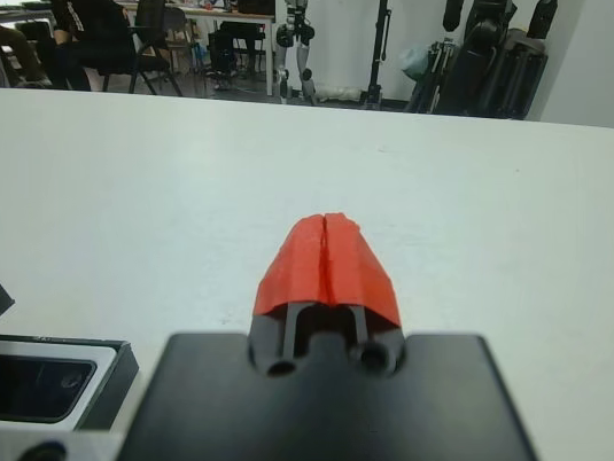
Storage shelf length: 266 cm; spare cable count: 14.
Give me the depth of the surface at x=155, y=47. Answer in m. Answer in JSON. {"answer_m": 2.51}
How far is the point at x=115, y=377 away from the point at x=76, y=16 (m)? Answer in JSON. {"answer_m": 2.71}
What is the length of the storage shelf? The storage shelf is 266 cm long.
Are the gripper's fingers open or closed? The gripper's fingers are closed, with their tips together.
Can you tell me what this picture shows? A black gripper with red-orange fingertips is held over a white tabletop, with a silver and black device at the lower left and chairs, a table and other equipment in the room behind.
